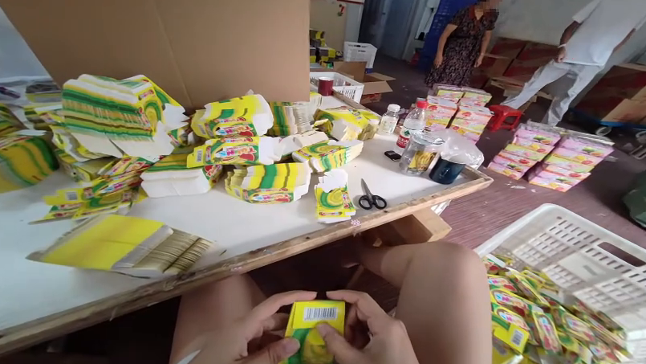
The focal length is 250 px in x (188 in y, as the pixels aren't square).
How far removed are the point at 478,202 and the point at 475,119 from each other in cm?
80.4

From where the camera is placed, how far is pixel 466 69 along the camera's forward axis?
2.345m

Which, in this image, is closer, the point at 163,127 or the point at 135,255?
the point at 135,255

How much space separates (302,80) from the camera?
737 mm

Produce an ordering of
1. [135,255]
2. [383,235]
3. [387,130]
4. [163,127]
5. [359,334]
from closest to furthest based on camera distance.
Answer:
1. [359,334]
2. [135,255]
3. [163,127]
4. [383,235]
5. [387,130]

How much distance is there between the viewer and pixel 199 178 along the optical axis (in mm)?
551

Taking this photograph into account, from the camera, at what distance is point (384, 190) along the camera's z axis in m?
0.640

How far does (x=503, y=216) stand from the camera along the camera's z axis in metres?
1.445

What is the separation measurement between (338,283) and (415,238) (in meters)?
0.573

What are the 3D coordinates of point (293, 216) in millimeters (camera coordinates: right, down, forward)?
(-61, 96, 552)

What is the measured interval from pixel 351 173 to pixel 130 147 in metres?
0.490

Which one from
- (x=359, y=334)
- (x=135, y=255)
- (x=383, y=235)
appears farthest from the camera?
(x=383, y=235)

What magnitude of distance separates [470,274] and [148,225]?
494mm

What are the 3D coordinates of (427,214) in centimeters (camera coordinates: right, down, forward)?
(25.2, 10.1, 59.2)

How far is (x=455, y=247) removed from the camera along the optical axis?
385 millimetres

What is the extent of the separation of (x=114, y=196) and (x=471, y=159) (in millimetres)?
821

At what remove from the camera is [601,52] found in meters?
1.811

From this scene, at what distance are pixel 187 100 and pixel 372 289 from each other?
101.2cm

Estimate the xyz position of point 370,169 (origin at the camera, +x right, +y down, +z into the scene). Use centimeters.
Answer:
(13.9, -4.7, 70.1)

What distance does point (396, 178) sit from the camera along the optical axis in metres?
0.685

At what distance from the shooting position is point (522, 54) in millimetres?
3274

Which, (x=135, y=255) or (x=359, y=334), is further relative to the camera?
(x=135, y=255)
